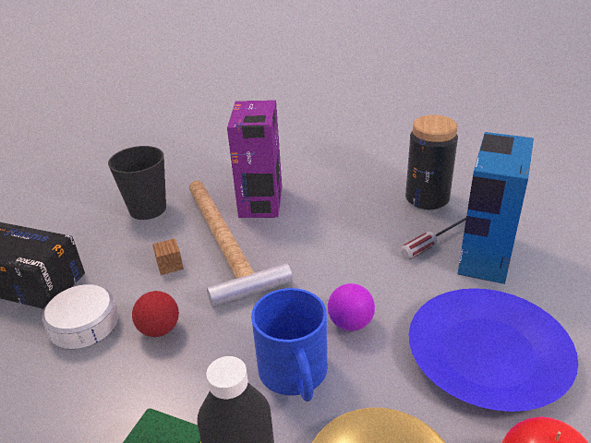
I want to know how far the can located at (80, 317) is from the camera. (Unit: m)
0.689 meters
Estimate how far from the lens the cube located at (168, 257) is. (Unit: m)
0.787 meters
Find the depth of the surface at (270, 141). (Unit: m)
0.822 meters
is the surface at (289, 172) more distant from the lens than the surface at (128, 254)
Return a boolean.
true
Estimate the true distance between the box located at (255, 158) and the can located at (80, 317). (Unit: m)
0.324 meters
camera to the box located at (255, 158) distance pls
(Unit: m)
0.839 meters
